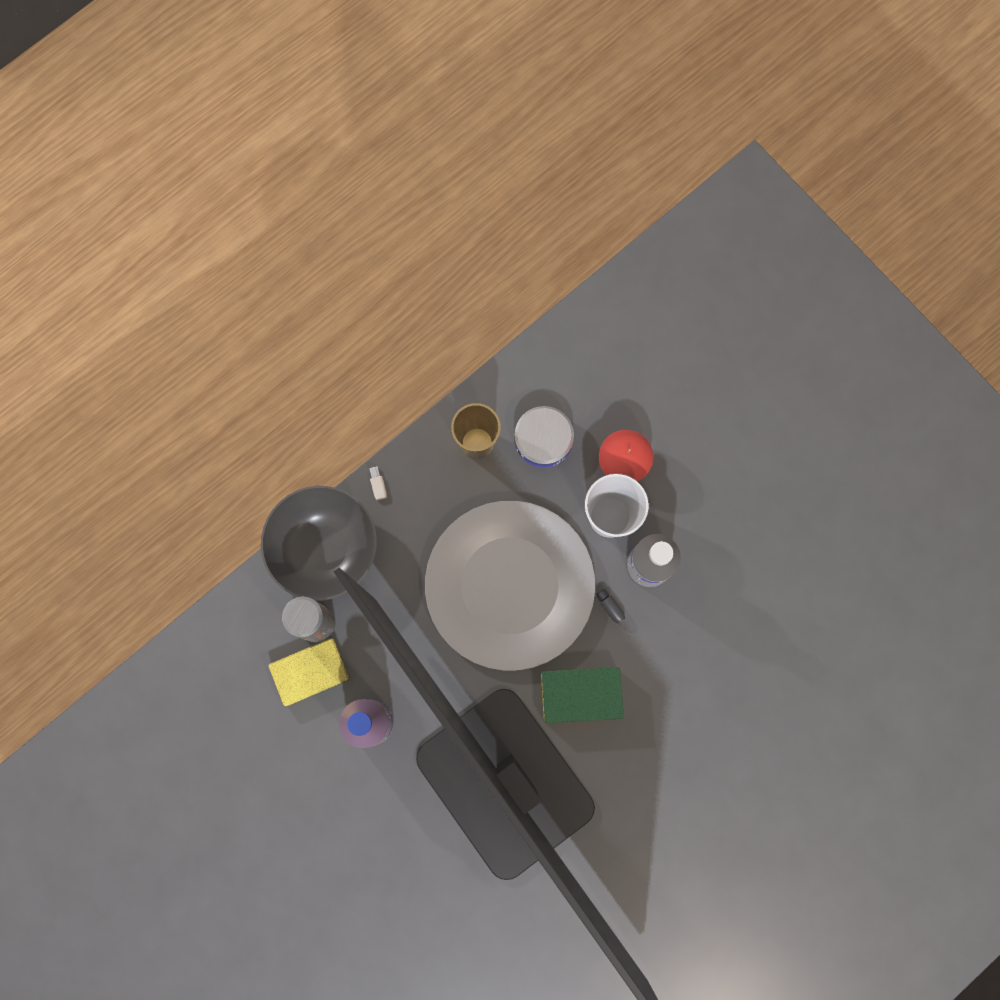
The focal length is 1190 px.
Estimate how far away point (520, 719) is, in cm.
165.1
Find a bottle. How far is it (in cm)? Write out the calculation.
Position in the image: (653, 561)
Opposite edges: (637, 545), (669, 577)
Size in the image = sqrt((669 - 637)^2 + (577 - 545)^2) = 45 px
Real size ≈ 6.1 cm
Depth = focal length * real size / size in the image = 1190 * 6.1 / 45 = 161.3 cm
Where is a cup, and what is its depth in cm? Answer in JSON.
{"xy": [476, 429], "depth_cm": 172.8}
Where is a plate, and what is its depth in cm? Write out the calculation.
Position in the image: (509, 585)
Opposite edges: (425, 585), (594, 585)
Size in the image = 594 - 425 = 169 px
Real size ≈ 23.9 cm
Depth = focal length * real size / size in the image = 1190 * 23.9 / 169 = 168.3 cm
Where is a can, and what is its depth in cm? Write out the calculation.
Position in the image: (308, 619)
Opposite edges: (300, 637), (317, 602)
Size in the image = sqrt((317 - 300)^2 + (637 - 602)^2) = 39 px
Real size ≈ 5.0 cm
Depth = focal length * real size / size in the image = 1190 * 5.0 / 39 = 152.6 cm
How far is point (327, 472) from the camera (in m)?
2.65
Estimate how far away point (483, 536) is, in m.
1.70
